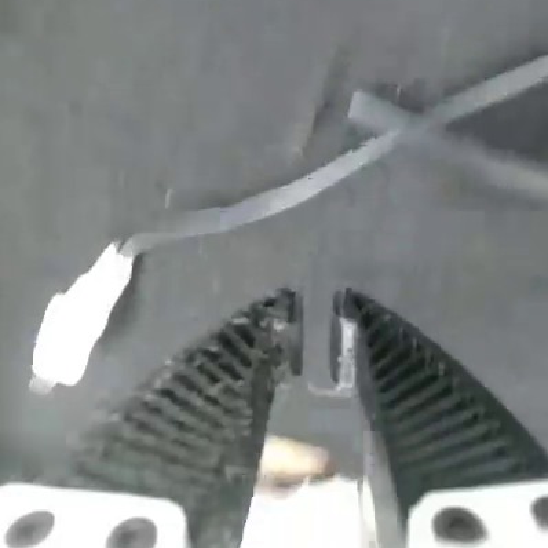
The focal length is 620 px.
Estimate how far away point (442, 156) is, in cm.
14.6
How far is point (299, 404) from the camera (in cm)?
22.6
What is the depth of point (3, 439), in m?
0.27
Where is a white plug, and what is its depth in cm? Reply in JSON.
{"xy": [79, 311], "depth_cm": 20.2}
